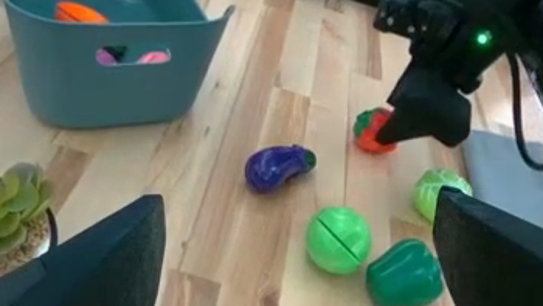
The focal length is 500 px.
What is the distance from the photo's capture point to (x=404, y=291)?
1.226 feet

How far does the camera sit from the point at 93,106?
1.367ft

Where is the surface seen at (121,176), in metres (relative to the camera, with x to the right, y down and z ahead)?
(-0.125, 0.019, 0.416)

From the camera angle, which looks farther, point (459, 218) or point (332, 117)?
point (332, 117)

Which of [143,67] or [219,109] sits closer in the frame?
[143,67]

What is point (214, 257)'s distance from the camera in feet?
1.26

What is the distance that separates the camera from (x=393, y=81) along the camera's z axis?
64.2cm

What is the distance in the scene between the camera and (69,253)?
7.6 centimetres

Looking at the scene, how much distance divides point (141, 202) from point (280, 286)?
29.5 cm

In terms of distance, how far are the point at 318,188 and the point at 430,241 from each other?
0.11m

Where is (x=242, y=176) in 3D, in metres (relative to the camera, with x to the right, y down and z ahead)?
(-0.026, 0.020, 0.453)

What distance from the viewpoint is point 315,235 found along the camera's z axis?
383 mm

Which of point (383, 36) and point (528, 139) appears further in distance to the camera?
point (383, 36)

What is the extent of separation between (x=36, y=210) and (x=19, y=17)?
0.487 ft

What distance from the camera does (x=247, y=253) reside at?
0.39m

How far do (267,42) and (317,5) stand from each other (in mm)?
159

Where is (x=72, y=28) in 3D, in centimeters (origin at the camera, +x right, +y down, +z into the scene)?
(-14.2, -8.8, 34.7)

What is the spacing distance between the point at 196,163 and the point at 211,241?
0.08m

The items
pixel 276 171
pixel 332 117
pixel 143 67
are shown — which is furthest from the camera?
pixel 332 117

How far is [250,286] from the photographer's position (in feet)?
1.23

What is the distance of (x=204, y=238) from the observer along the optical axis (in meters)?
0.39

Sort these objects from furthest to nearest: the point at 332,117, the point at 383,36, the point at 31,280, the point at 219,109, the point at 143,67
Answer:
the point at 383,36 > the point at 332,117 > the point at 219,109 > the point at 143,67 > the point at 31,280

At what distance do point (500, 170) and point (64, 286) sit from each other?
1.787 ft
